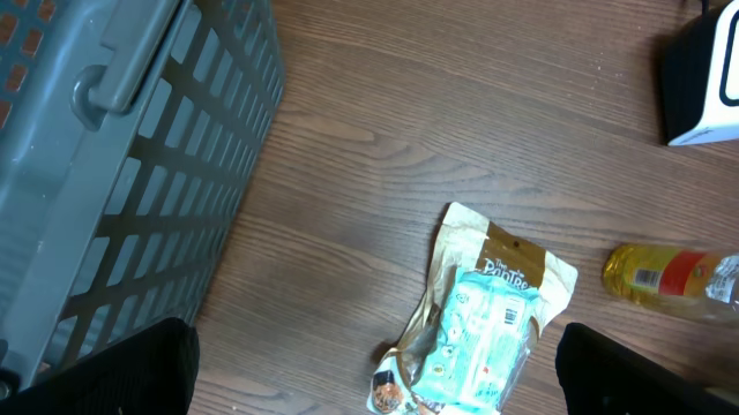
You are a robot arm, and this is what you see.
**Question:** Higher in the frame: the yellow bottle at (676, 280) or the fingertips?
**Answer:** In the frame, the yellow bottle at (676, 280) appears higher than the fingertips.

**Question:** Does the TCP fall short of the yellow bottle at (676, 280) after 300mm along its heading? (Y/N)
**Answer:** N

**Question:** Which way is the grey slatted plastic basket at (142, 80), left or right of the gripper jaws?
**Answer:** Left, no doubt.

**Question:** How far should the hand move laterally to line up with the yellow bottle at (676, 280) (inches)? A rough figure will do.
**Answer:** Just about 10in right.

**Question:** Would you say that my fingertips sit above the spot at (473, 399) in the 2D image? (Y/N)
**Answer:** Y.

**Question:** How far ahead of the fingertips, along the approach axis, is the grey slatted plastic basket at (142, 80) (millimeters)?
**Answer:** About 76mm.

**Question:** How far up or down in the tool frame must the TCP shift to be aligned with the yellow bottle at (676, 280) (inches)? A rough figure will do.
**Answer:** Shift 5in down.

